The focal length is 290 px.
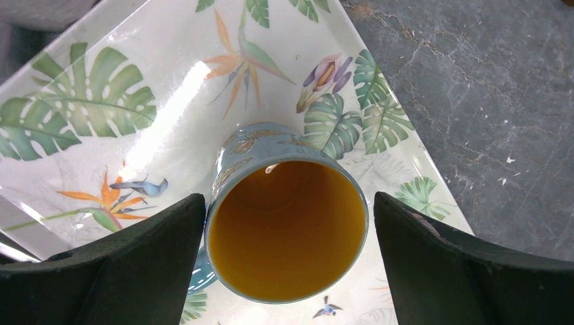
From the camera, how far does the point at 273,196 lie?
0.819 ft

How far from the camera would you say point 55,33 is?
20.1 centimetres

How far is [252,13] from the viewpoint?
8.66 inches

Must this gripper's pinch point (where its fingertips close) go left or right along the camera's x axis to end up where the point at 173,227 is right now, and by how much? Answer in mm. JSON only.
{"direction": "left", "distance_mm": 43}

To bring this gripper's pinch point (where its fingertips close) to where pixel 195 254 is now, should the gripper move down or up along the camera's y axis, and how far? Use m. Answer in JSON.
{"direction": "down", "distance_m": 0.023}

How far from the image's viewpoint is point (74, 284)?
0.060 m

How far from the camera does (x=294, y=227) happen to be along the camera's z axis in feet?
0.703

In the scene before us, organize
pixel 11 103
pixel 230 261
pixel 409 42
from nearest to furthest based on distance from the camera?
pixel 230 261 < pixel 11 103 < pixel 409 42

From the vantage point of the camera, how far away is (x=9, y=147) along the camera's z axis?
0.708 ft

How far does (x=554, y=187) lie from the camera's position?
0.343 meters

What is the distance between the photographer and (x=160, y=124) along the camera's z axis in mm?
230

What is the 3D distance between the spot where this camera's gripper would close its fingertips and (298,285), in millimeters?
52

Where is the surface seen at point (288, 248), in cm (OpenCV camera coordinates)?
(-0.2, 5.7, 19.4)

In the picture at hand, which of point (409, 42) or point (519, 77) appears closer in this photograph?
point (409, 42)

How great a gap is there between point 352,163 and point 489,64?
0.537ft

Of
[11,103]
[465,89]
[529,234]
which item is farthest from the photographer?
[529,234]

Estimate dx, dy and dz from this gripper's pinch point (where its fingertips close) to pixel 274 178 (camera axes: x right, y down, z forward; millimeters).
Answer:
(-12, -6, 98)

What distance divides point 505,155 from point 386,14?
20.5 cm

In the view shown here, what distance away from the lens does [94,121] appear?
0.221 metres

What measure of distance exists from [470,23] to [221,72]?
0.741 ft

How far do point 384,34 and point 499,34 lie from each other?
11.7cm

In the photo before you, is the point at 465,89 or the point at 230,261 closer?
the point at 230,261

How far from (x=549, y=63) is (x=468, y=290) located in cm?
33.6

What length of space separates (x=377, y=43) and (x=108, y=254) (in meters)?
0.248

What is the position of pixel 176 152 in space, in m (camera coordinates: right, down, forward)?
(-0.094, -0.009, 0.238)

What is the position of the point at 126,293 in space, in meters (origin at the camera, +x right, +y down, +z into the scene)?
(-0.045, 0.036, 0.079)

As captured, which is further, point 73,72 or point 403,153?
point 403,153
